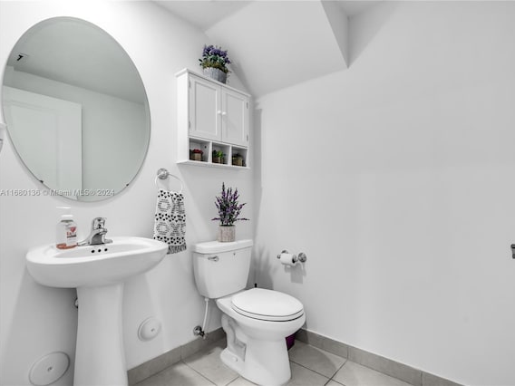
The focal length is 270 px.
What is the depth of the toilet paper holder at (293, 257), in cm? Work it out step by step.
Edge pixels: (276, 256), (307, 260)
Physical size ≈ 23.0 cm
Size in pixels = √((307 - 276)² + (260 - 256)²) = 31 px
Distance = focal length · physical size / size in pixels = 270 · 23.0 / 31 = 200.3 cm
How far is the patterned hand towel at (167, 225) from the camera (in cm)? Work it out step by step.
Edge pixels: (169, 191), (169, 253)
Physical size ≈ 37.8 cm
Size in pixels = 253 - 191 = 62 px
Distance = focal length · physical size / size in pixels = 270 · 37.8 / 62 = 164.6 cm
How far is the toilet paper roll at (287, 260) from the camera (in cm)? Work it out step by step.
Edge pixels: (278, 258), (298, 261)
Physical size ≈ 15.2 cm
Size in pixels = √((298 - 278)² + (261 - 258)²) = 20 px
Distance = focal length · physical size / size in pixels = 270 · 15.2 / 20 = 205.2 cm
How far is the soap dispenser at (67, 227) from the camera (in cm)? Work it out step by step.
Edge pixels: (66, 206), (66, 249)
Physical size ≈ 20.4 cm
Size in pixels = 249 - 206 = 43 px
Distance = focal length · physical size / size in pixels = 270 · 20.4 / 43 = 128.1 cm
